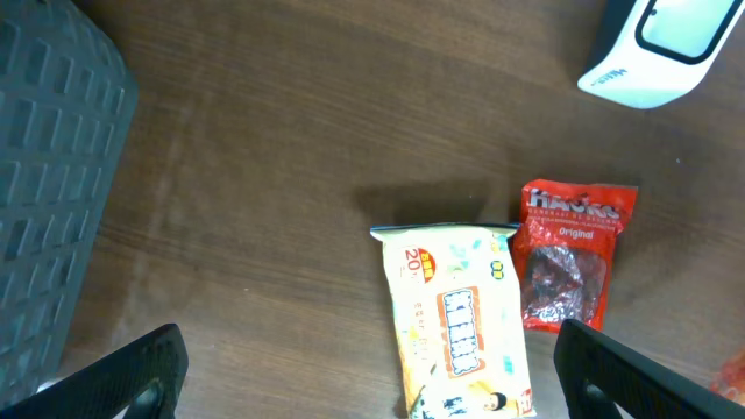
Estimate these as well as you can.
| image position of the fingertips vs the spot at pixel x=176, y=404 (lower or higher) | higher |
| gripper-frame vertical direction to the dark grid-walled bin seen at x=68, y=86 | up |
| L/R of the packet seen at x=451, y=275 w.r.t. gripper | right |
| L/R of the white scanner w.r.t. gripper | right |
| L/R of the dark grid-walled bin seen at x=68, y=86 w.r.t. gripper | left |
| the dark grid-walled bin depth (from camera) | 23.7 cm |
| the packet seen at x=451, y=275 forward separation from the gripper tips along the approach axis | 21.1 cm |
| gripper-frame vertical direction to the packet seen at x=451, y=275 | down |
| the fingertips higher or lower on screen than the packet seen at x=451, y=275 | lower |
